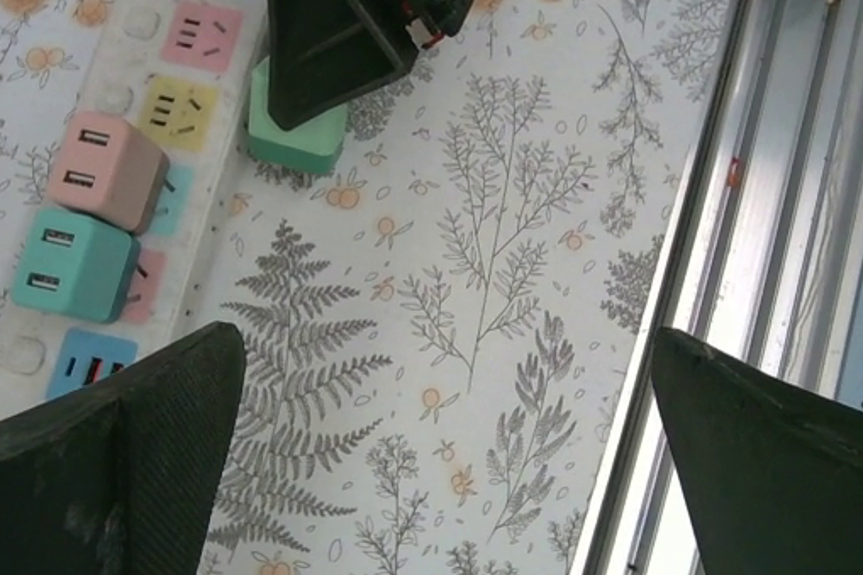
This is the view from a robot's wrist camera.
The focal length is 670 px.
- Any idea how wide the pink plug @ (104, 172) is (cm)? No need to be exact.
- 4 centimetres
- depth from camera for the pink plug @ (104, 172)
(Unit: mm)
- 265 millimetres
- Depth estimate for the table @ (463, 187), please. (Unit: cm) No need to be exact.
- 35 centimetres
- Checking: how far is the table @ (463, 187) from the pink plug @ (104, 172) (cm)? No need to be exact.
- 17 centimetres
